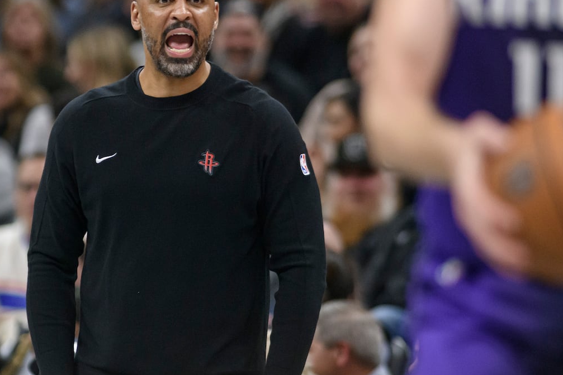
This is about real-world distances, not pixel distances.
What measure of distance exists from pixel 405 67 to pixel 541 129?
0.54 metres

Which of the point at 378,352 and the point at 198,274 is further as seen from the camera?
the point at 378,352

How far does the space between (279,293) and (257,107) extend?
1.81ft

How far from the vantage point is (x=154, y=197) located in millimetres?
7045

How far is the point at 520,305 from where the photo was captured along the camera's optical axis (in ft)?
13.5

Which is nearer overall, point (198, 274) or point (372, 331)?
point (198, 274)

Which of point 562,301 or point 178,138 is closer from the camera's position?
point 562,301

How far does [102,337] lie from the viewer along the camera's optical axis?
7.09 metres

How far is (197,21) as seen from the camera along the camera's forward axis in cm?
736

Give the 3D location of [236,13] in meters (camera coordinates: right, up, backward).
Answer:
(-0.31, 1.20, -17.34)

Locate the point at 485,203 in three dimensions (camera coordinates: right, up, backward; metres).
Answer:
(0.29, -0.02, -3.60)

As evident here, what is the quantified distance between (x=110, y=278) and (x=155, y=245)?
17cm

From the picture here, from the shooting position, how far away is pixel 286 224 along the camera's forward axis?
7.12m

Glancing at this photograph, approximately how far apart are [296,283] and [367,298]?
6717 millimetres

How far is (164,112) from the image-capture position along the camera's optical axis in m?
7.23

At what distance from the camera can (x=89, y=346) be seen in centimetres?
718

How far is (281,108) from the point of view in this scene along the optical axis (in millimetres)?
7310

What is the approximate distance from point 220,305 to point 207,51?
82cm

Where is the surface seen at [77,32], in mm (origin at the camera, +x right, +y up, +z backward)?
(-1689, 1292, -20942)

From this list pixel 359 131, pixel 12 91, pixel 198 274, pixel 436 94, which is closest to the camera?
pixel 436 94

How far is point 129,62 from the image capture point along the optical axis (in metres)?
17.2

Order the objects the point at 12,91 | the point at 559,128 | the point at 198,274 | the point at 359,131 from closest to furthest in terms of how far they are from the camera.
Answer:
the point at 559,128 → the point at 198,274 → the point at 359,131 → the point at 12,91

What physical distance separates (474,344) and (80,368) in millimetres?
3186
